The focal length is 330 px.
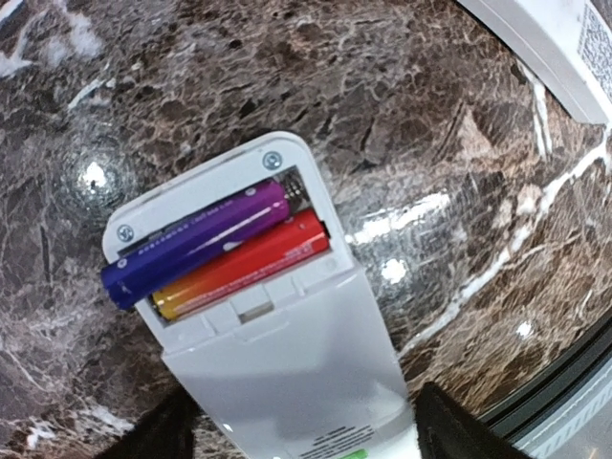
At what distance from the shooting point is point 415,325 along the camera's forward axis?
0.10m

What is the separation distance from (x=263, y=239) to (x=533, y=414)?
19.1 cm

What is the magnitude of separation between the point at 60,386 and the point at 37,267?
46 mm

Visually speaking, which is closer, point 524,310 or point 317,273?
point 317,273

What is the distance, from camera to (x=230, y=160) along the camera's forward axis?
2.48 inches

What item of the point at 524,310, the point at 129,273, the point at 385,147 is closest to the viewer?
the point at 129,273

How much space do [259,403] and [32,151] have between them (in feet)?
0.30

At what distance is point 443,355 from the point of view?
0.351 ft

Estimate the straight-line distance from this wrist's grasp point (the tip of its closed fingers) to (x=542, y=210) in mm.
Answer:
109

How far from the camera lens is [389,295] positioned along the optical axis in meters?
0.10

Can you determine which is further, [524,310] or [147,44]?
[524,310]

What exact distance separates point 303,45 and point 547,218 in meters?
0.11

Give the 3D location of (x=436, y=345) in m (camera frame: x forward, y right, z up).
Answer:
(0.105, 0.049, -0.041)

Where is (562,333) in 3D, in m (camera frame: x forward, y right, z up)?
(0.122, 0.133, -0.051)

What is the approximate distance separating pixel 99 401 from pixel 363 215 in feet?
0.35

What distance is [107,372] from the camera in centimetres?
8.8

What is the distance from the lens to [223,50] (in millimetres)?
72

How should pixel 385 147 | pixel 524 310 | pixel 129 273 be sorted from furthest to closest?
pixel 524 310 > pixel 385 147 > pixel 129 273

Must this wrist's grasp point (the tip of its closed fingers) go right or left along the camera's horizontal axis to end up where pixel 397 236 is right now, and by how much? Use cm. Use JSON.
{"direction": "right", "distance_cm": 2.6}

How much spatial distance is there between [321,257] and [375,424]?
0.06m

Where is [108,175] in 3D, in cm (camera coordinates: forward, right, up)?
(7.4, -4.9, 1.4)

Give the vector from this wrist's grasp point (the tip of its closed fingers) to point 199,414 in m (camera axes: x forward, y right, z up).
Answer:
(0.004, -0.036, -0.009)

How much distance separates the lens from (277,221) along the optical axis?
2.70 inches

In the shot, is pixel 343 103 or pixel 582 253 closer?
pixel 343 103

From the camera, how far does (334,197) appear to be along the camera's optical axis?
86 millimetres

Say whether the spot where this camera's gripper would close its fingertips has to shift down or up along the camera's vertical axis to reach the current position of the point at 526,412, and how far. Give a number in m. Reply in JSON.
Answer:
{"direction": "down", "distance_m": 0.048}

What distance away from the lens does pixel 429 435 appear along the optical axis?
0.08 meters
